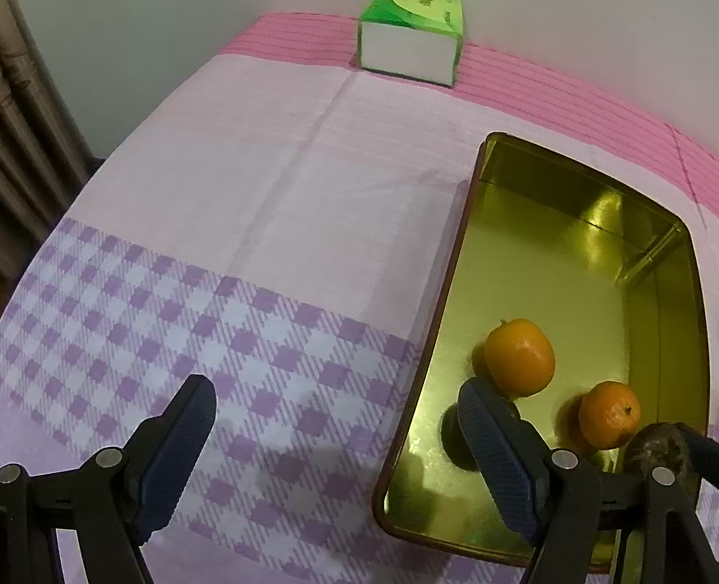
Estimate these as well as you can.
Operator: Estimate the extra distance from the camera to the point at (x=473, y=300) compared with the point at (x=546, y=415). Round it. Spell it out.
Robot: three centimetres
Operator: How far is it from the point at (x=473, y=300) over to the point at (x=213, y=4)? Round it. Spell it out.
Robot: fifty-four centimetres
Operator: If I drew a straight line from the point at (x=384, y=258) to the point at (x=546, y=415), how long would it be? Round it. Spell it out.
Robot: thirteen centimetres
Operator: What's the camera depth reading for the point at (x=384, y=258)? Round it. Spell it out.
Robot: twenty-three centimetres
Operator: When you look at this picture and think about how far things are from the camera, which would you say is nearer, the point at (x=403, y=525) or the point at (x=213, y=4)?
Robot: the point at (x=403, y=525)
